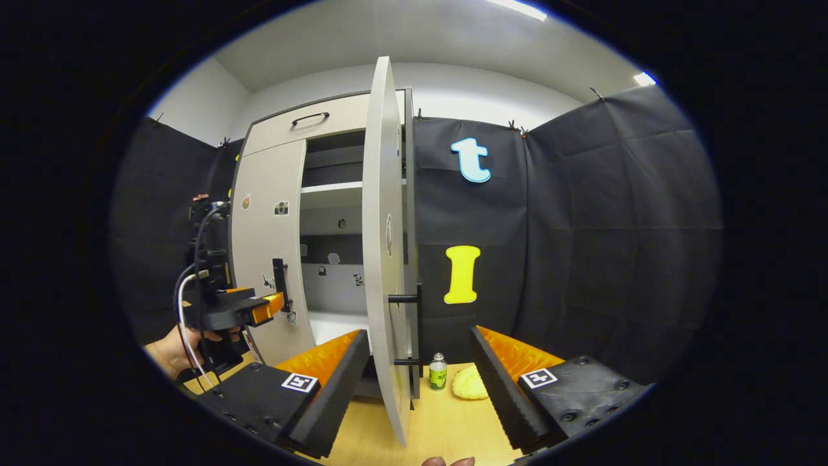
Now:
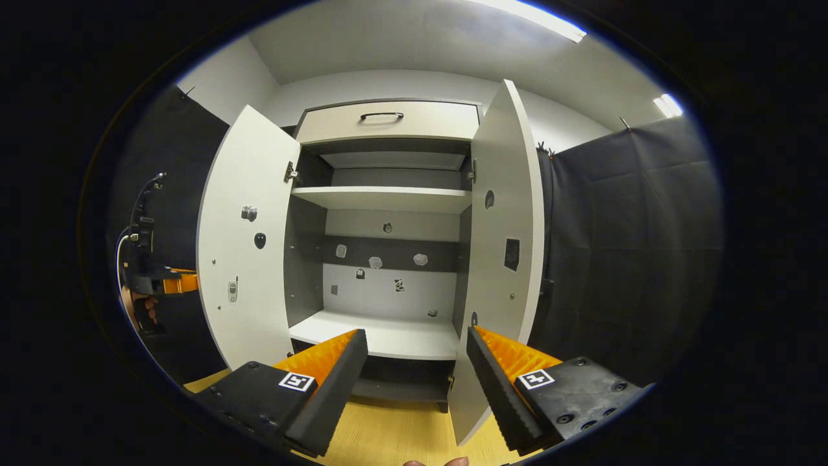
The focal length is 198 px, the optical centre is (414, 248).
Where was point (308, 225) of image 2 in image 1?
hidden
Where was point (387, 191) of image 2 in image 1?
[318, 191]
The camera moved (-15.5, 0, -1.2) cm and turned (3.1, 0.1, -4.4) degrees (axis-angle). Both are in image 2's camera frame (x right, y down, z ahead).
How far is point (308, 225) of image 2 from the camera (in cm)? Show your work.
Same point in image 1: hidden, so can't triangulate
Depth by eye ≈ 54.1 cm
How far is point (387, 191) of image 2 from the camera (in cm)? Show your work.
Same point in image 1: (318, 191)
Lens distortion: too large to triangulate
Depth by eye ≈ 42.4 cm
